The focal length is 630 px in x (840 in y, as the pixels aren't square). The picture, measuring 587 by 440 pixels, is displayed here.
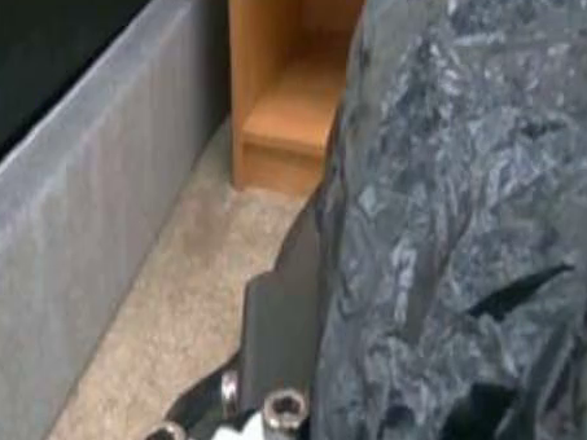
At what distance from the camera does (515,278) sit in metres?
0.085

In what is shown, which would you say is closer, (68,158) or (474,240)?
(474,240)

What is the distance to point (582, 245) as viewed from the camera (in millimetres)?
87

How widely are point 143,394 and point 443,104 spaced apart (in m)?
0.564

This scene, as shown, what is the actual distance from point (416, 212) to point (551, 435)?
0.028 meters

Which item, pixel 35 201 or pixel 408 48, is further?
pixel 35 201

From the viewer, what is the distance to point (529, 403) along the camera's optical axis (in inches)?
3.11

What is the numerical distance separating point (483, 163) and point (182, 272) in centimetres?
66.9

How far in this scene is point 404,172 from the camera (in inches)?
3.66

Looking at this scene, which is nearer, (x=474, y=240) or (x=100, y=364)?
(x=474, y=240)

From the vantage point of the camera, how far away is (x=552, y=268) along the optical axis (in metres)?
0.085

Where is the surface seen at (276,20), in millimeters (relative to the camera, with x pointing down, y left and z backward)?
(-209, 25, -900)

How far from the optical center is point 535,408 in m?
0.079

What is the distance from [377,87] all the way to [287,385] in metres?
0.039

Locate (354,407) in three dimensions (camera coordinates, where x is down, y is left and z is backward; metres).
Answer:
(0.018, -0.008, -0.082)

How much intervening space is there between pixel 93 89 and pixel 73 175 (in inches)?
3.72

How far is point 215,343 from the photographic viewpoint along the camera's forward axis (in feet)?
2.183

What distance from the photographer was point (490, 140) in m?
0.092

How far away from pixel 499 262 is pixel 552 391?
14 mm

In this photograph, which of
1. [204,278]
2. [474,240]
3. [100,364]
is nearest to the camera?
[474,240]

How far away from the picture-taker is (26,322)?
516 millimetres

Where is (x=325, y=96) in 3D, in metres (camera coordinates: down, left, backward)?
(-0.129, -0.044, -0.899)

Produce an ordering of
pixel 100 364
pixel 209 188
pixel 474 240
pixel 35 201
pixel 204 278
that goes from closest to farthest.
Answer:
pixel 474 240
pixel 35 201
pixel 100 364
pixel 204 278
pixel 209 188
